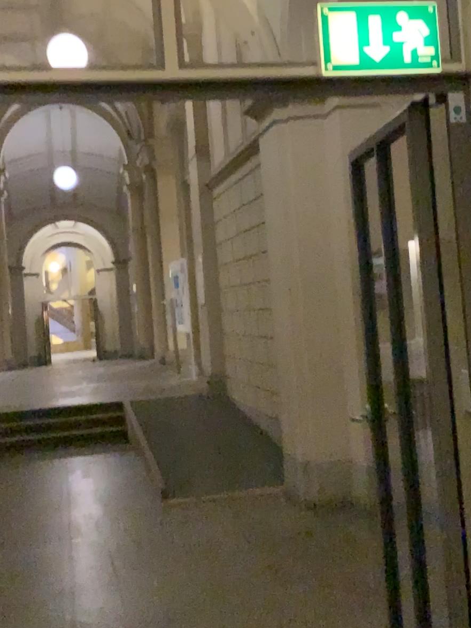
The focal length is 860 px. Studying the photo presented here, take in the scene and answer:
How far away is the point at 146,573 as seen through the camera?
479 cm

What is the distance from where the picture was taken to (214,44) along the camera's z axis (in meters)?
2.43

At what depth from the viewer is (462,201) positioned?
2.56 metres

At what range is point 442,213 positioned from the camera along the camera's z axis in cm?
261

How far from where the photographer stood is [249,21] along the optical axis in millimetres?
2456

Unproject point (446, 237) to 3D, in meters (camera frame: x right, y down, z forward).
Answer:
(0.64, -0.23, 2.61)

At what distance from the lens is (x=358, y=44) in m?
2.45

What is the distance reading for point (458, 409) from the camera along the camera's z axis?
103 inches

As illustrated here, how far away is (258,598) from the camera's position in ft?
14.2

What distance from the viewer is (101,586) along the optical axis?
4.65 meters
